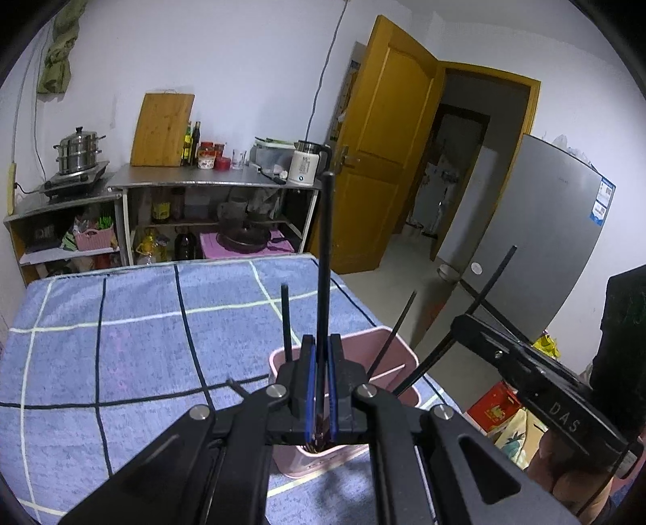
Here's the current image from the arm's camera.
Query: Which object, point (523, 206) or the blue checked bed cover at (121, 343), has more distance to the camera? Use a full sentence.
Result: Measured from the camera, the farther of point (523, 206) and the blue checked bed cover at (121, 343) is point (523, 206).
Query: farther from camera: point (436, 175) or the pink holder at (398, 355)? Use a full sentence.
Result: Of the pair point (436, 175) and the pink holder at (398, 355), the one farther out is point (436, 175).
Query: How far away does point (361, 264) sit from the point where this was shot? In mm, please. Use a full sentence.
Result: As far as I can tell, point (361, 264) is 2084mm from the camera.
